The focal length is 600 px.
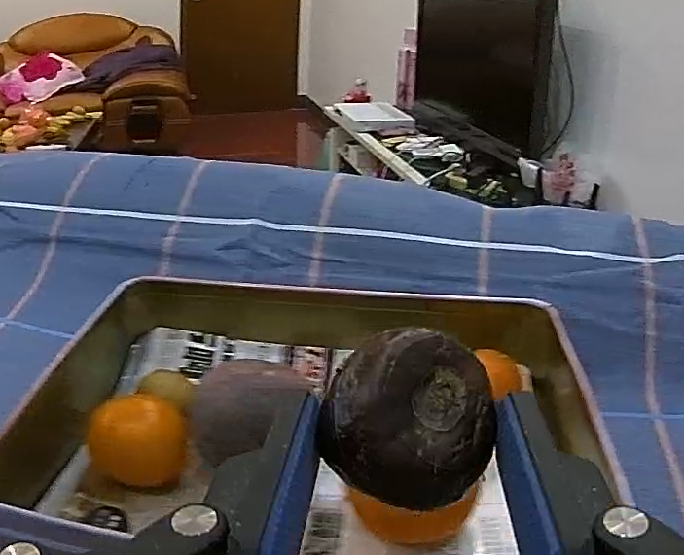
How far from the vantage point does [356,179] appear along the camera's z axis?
35.5cm

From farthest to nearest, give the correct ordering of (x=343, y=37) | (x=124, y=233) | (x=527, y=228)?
(x=343, y=37) > (x=124, y=233) > (x=527, y=228)

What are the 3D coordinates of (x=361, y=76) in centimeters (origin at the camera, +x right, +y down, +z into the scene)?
(9.5, -110.8, 317.3)

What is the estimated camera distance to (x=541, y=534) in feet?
0.245

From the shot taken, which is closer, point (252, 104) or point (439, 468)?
point (439, 468)

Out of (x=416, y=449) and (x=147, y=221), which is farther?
(x=147, y=221)

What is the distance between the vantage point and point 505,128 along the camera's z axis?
1.590 metres

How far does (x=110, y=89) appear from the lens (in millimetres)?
3014

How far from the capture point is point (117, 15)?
373.6 centimetres

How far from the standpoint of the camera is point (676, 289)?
0.278 meters

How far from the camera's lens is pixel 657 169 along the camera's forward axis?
1.230 metres

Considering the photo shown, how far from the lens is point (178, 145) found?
3.342m

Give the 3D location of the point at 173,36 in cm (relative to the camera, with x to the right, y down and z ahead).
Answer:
(-123.9, -170.5, 393.2)

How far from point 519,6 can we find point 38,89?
2.692m

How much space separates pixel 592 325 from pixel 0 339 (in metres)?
0.322

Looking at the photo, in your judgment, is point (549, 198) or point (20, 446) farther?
point (549, 198)

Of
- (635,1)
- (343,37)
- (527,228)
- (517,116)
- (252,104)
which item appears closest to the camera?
(527,228)

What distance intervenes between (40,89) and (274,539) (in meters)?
3.515

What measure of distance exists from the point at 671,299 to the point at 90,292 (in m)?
0.325

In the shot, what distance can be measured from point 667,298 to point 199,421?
23.4 centimetres

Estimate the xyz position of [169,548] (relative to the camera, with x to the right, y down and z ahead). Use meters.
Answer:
(-0.023, 0.036, 0.071)

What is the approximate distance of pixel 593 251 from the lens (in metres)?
0.298

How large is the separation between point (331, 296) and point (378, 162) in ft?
5.787
